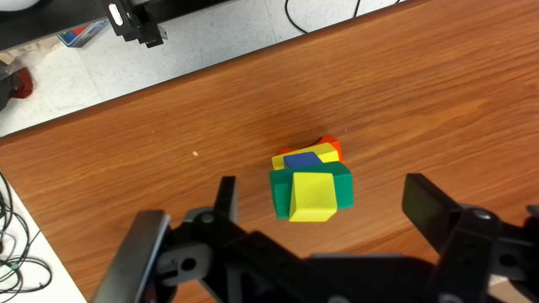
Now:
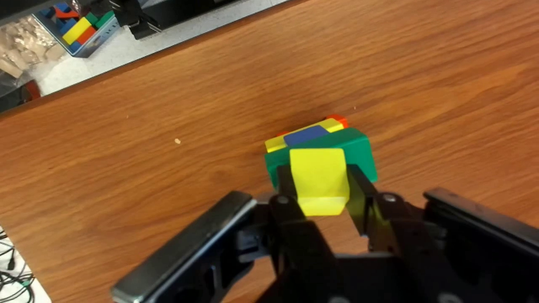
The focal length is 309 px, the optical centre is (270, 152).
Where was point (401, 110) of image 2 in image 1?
[383, 133]
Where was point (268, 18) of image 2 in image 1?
[277, 54]
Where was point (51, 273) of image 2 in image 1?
[79, 263]
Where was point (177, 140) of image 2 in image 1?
[194, 153]
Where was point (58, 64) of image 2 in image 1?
[51, 52]
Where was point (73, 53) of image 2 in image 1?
[68, 43]
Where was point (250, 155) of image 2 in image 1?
[256, 167]
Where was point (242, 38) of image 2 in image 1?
[255, 70]
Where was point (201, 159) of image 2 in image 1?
[215, 169]
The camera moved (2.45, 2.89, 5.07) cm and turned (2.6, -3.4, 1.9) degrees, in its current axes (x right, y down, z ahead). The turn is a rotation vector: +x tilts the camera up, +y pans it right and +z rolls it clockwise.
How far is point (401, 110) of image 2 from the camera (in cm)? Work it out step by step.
Same point in image 1: (383, 133)
Lens distortion: small
Corrected for the turn = (383, 133) rotated by (-2.6, 3.4, -1.9) degrees = (404, 143)
Parallax in y = 143 - 110 = 33 px
Pixels from centre = 143 - 152 = -9 px
Depth = (focal length * move down - pixels from centre * move ahead) / parallax = (309 * 2.89 - (-9) * 5.07) / 33 = (893.01 - (-45.63)) / 33 = 938.64 / 33 = 28.4 cm
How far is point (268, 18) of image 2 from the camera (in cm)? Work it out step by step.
Same point in image 1: (277, 54)
Lens distortion: small
Corrected for the turn = (277, 54) rotated by (-2.6, 3.4, -1.9) degrees = (292, 68)
Parallax in y = 68 - 18 = 50 px
Pixels from centre = 68 - 152 = -84 px
Depth = (focal length * move down - pixels from centre * move ahead) / parallax = (309 * 2.89 - (-84) * 5.07) / 50 = (893.01 - (-425.88)) / 50 = 1318.89 / 50 = 26.4 cm
